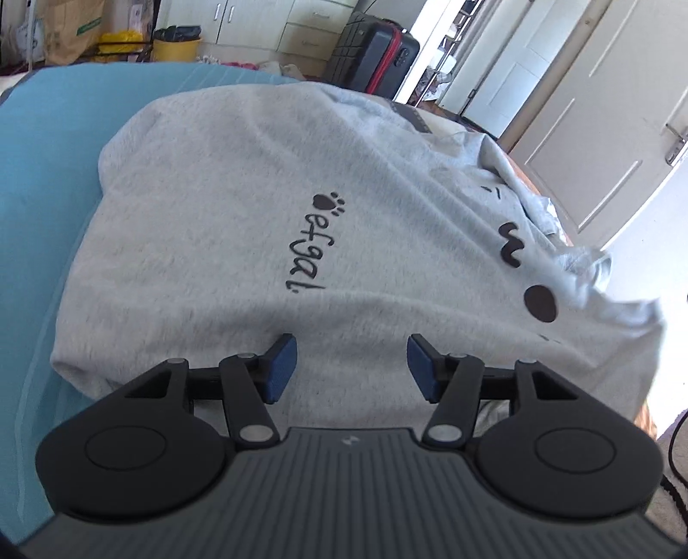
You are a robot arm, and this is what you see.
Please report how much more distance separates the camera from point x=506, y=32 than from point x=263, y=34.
Roughly 0.49 meters.
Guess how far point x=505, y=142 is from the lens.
Roughly 1.64 meters.
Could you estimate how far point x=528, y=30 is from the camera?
Roughly 1.75 meters.
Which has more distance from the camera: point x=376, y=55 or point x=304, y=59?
Point x=304, y=59.
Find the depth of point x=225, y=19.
Roughly 1.19 meters.
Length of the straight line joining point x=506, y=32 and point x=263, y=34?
Roughly 1.92 meters.
